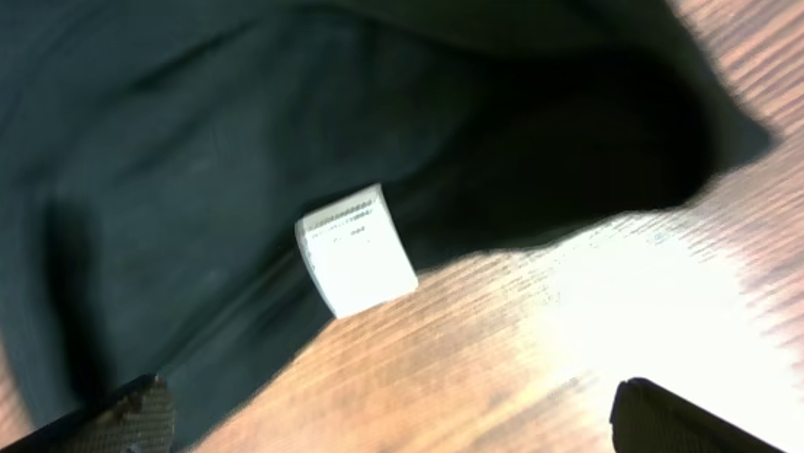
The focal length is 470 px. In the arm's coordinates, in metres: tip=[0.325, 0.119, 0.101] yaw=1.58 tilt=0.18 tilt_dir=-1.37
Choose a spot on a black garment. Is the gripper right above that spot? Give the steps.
Black garment: pixel (171, 105)
Going straight down, the gripper lands at: (439, 199)
Gap right in the picture: about -0.113 m
Gap up in the picture: about 0.033 m
Picture right, in the arm's axes = (cos(yaw), sin(yaw)) = (cos(1.58), sin(1.58)) = (-0.009, 1.000)
Picture up, in the arm's axes = (-sin(yaw), cos(yaw)) = (-1.000, -0.009)
Move = gap right * picture right + gap up * picture up = -0.113 * (-0.009, 1.000) + 0.033 * (-1.000, -0.009) = (-0.032, -0.113) m
Goal = tip + move = (0.325, 0.119) + (-0.032, -0.113) = (0.293, 0.006) m
Length of the move = sqrt((-0.032)^2 + (-0.113)^2) = 0.117 m
Lined up (within 0.02 m)? 0.117 >= 0.02, so no
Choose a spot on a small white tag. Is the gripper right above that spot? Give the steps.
Small white tag: pixel (353, 251)
Going straight down, the gripper lands at: (439, 199)
Gap right in the picture: about -0.034 m
Gap up in the picture: about -0.024 m
Picture right, in the arm's axes = (cos(yaw), sin(yaw)) = (cos(1.58), sin(1.58)) = (-0.009, 1.000)
Picture up, in the arm's axes = (-sin(yaw), cos(yaw)) = (-1.000, -0.009)
Move = gap right * picture right + gap up * picture up = -0.034 * (-0.009, 1.000) + (-0.024) * (-1.000, -0.009) = (0.024, -0.034) m
Goal = tip + move = (0.325, 0.119) + (0.024, -0.034) = (0.349, 0.085) m
Length of the move = sqrt(0.024^2 + (-0.034)^2) = 0.042 m
Lined up (within 0.02 m)? 0.042 >= 0.02, so no
